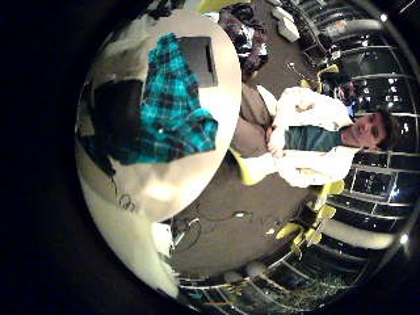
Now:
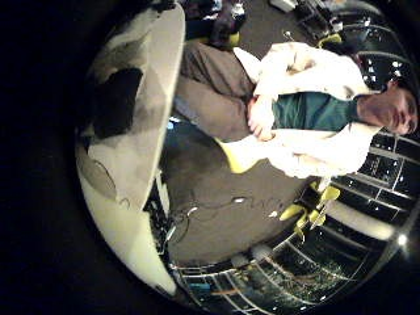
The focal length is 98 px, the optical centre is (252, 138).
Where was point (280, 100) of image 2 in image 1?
[289, 129]
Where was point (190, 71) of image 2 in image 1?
hidden
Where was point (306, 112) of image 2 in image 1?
[307, 138]
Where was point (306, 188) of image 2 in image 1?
[302, 207]
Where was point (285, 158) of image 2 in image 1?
[290, 170]
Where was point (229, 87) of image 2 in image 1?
[254, 117]
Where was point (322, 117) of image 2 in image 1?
[317, 142]
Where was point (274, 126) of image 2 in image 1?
[285, 148]
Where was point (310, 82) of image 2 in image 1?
[310, 118]
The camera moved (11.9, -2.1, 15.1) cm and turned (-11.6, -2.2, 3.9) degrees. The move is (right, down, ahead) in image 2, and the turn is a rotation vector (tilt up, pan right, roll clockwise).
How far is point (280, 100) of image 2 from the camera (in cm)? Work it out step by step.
Same point in image 1: (289, 129)
Lens distortion: small
Without the rotation = (289, 129) rotated by (11.6, 2.2, -3.9) degrees = (294, 105)
Shift in x = 294 - 280 = 14 px
Pixels from centre = 294 - 252 = 42 px
Depth = (focal length * move right - pixels from centre * move ahead) / shift = (98 * 11.9 - 42 * 15.1) / 14 = (1166.2 - 634.2) / 14 = 532 / 14 = 38.0 cm
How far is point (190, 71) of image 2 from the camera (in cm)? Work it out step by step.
Same point in image 1: hidden, so can't triangulate
Estimated depth: about 34.0 cm
